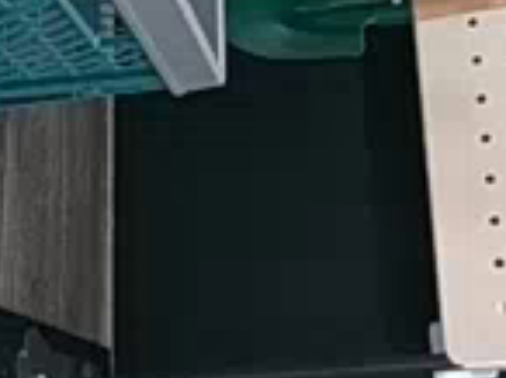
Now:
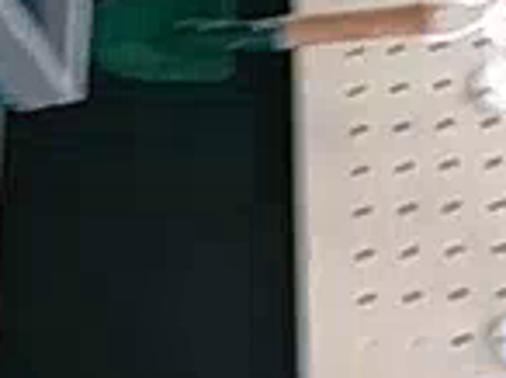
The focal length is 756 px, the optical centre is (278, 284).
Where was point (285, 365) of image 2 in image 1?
[412, 332]
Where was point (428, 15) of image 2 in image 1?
out of view
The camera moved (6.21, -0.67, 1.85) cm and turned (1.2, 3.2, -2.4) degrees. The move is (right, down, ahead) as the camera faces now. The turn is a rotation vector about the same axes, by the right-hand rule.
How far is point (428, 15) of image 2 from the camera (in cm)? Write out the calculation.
In image 1: out of view, so can't triangulate
Depth: about 41.8 cm
